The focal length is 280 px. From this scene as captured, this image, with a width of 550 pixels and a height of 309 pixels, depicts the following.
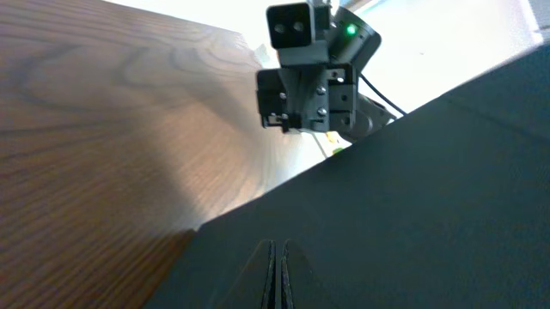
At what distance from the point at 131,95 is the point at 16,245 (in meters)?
0.191

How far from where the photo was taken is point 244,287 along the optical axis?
0.201 feet

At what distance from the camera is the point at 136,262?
22.6 centimetres

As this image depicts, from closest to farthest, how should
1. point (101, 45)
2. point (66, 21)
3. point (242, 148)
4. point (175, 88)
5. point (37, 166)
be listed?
point (37, 166), point (66, 21), point (101, 45), point (175, 88), point (242, 148)

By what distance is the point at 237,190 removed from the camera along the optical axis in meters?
0.424

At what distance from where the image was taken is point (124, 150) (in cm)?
26.9

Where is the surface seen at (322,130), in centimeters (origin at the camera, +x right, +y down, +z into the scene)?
(4.3, -2.3, 26.5)

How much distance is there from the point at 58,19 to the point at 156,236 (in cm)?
23.4

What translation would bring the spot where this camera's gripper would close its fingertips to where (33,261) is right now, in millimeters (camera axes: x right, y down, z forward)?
(-148, 31, 73)

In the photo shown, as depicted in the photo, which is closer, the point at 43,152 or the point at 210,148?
the point at 43,152

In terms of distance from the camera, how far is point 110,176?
0.795 ft

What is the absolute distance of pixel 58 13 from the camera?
0.275 meters

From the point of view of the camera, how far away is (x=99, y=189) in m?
0.227

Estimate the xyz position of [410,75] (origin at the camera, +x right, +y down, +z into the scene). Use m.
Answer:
(0.669, -0.401, 1.397)

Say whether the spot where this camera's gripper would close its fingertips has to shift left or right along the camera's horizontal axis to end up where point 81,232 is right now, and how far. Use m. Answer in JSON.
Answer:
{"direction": "left", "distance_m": 0.141}

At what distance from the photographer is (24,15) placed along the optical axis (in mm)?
240

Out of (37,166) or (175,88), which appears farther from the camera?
(175,88)

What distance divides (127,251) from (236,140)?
0.301 metres

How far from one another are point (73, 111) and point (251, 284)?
255 mm

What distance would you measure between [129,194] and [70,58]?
142 mm

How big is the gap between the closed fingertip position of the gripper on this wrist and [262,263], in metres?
0.022

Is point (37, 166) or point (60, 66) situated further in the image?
point (60, 66)

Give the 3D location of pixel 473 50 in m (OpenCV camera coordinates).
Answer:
(0.961, -0.514, 1.355)

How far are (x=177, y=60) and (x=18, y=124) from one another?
0.921ft

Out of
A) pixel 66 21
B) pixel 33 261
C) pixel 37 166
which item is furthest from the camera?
pixel 66 21

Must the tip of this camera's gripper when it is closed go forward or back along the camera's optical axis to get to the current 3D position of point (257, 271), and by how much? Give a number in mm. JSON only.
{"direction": "back", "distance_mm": 26}

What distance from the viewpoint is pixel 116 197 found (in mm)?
238
